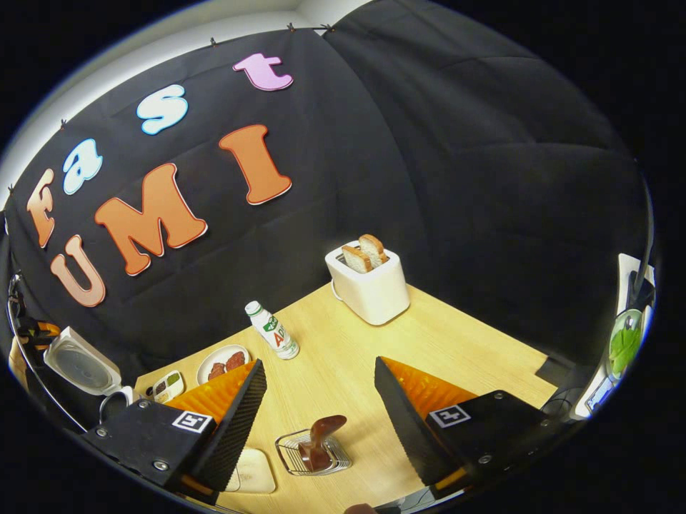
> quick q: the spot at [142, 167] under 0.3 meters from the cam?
no
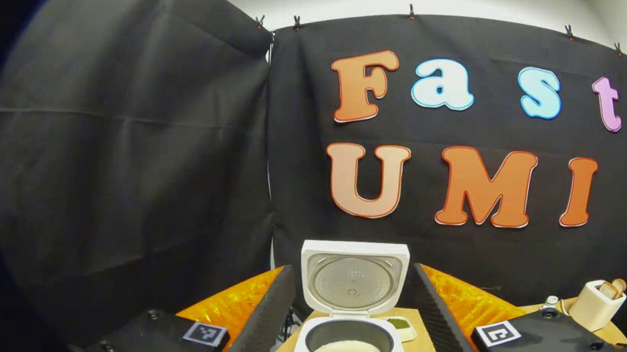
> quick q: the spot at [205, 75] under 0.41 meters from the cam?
no
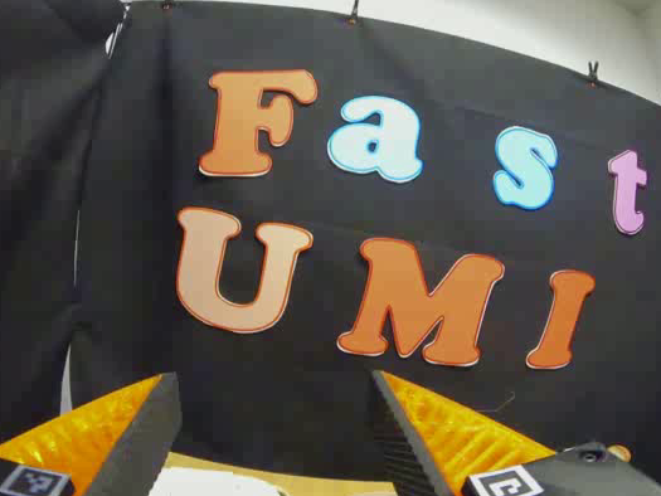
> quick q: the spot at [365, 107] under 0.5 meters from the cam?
no
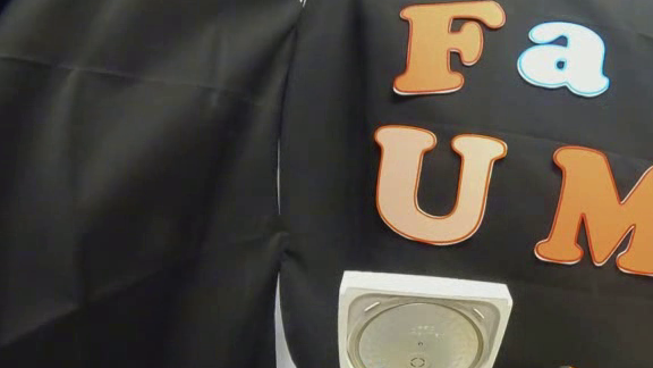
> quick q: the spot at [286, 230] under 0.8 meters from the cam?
no
